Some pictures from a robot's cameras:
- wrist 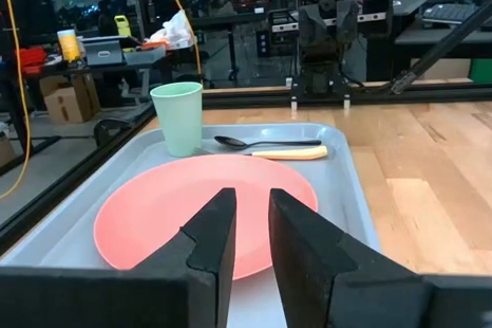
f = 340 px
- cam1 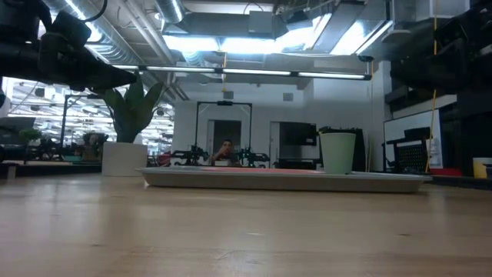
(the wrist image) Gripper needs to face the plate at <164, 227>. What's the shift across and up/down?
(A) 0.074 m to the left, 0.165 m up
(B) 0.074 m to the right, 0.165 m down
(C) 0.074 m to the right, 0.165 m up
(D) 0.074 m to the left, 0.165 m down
D
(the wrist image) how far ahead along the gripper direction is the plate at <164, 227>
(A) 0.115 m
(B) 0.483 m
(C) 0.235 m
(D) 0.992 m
C
